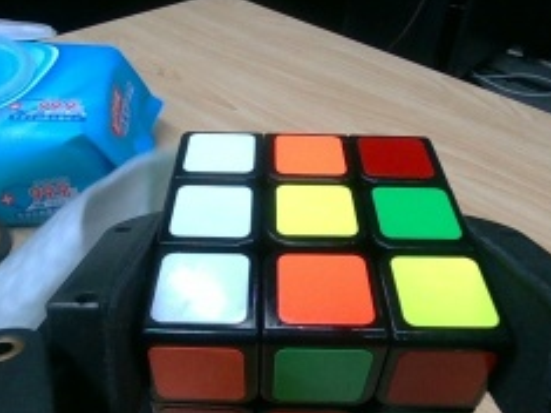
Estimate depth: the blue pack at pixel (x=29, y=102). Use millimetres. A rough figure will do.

276

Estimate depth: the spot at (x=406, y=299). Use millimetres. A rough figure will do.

73

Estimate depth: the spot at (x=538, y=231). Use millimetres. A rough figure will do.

317

